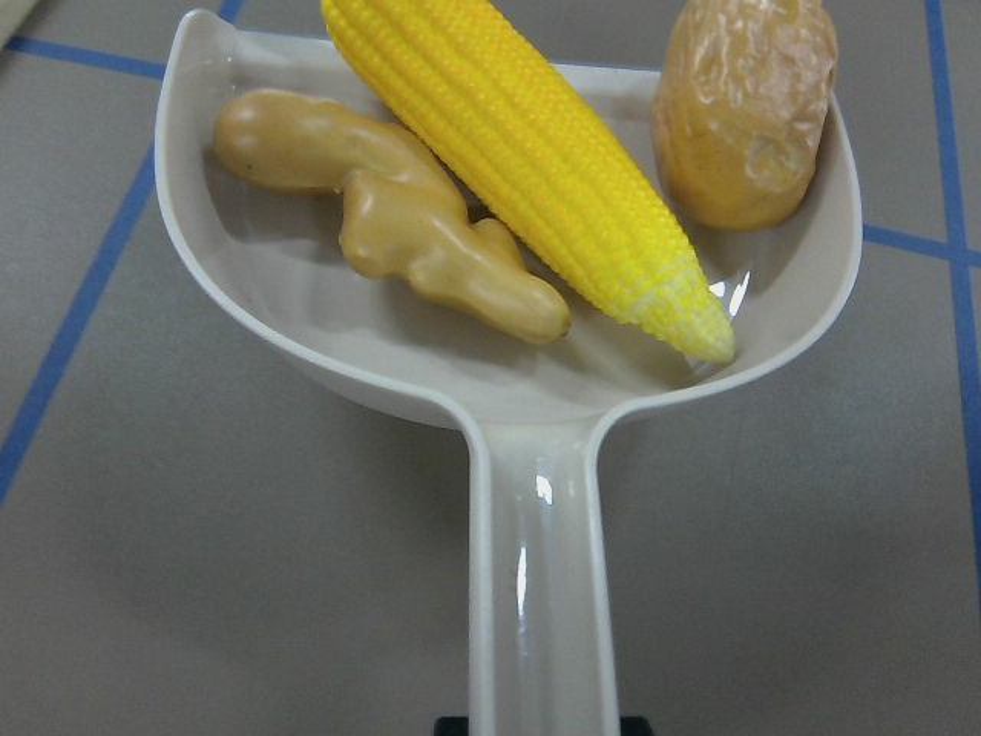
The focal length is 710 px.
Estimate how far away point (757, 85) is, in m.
0.220
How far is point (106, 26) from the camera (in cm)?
36.7
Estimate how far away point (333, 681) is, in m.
0.255
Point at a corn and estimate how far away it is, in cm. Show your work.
Position in the image: (465, 80)
Edge pixels: (494, 212), (594, 112)
Apparent span = √((594 − 494)² + (212 − 112)²) = 141 px
Actual span ≈ 4.4 cm
Distance = focal length × actual span / apparent span = 710 × 4.4 / 141 = 22.2 cm
